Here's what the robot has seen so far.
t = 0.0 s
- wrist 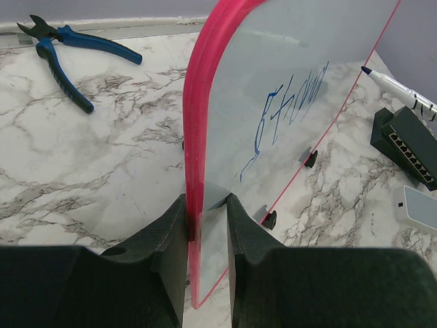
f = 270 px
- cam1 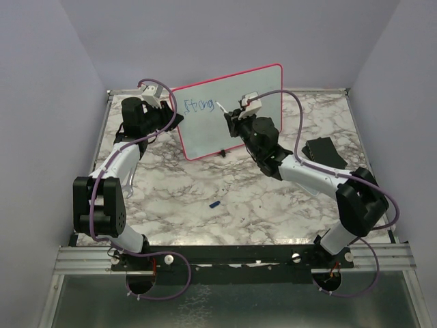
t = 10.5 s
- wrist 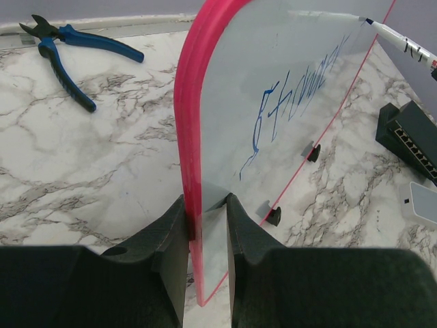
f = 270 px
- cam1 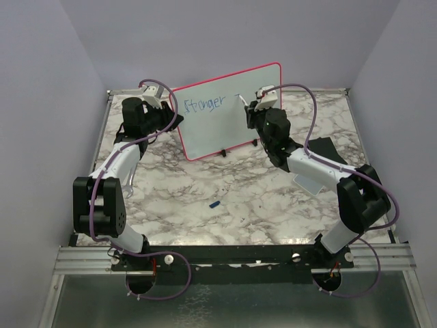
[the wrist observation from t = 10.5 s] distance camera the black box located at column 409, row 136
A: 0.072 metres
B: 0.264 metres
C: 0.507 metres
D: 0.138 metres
C
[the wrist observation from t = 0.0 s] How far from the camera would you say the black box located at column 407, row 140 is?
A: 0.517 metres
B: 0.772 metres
A
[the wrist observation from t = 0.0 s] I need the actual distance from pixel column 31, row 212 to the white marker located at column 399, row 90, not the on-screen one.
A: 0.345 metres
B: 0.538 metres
A
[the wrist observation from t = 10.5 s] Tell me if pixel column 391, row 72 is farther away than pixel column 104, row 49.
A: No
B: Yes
B
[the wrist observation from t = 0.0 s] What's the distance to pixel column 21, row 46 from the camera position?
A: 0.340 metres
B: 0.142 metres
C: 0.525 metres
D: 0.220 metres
A
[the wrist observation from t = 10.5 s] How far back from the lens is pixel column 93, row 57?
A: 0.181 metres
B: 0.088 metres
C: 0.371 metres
C
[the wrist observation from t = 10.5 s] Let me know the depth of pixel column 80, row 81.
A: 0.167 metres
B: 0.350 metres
B
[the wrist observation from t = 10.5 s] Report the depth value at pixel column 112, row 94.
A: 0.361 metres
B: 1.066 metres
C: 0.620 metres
A
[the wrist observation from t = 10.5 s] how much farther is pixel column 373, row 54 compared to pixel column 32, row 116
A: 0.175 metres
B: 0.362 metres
B
